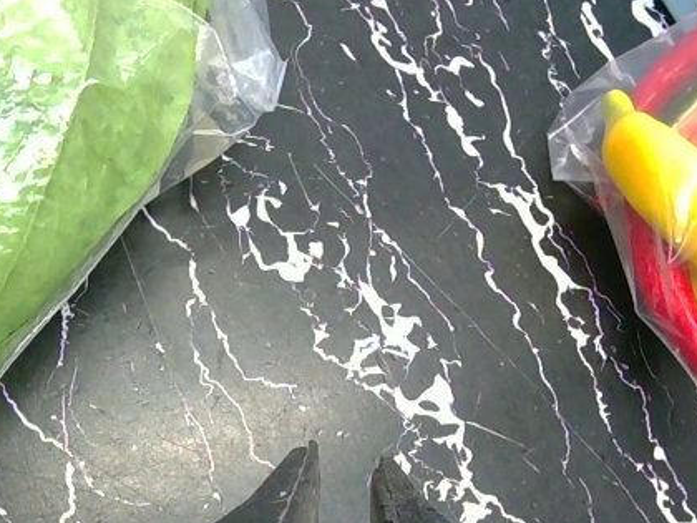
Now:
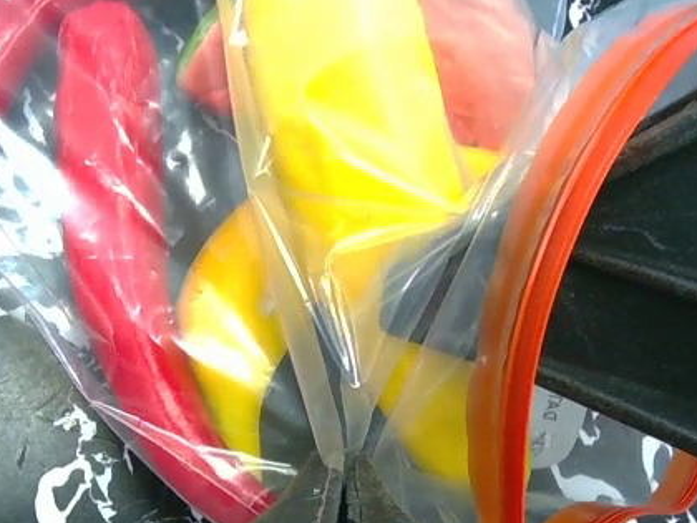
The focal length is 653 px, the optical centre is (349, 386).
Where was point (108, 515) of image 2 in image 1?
out of view
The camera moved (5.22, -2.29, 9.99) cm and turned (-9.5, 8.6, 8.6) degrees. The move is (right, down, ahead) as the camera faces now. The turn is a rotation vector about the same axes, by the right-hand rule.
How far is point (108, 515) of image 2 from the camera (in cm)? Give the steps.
Same point in image 1: out of view, so can't triangulate
Depth by eye ≈ 16.8 cm
